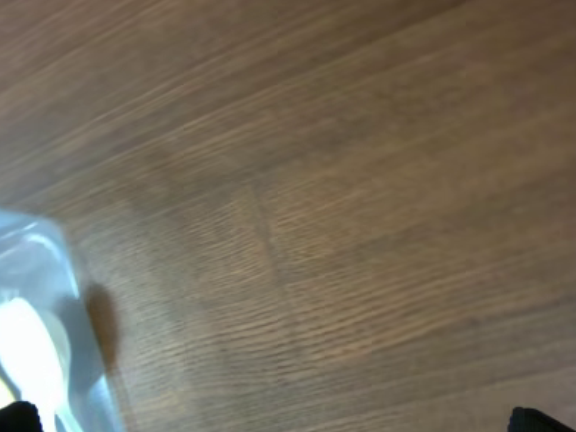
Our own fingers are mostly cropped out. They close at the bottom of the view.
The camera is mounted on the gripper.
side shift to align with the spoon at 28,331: 13.3 cm to the left
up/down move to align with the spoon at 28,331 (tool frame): 7.3 cm down
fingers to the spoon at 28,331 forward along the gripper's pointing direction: 14.3 cm
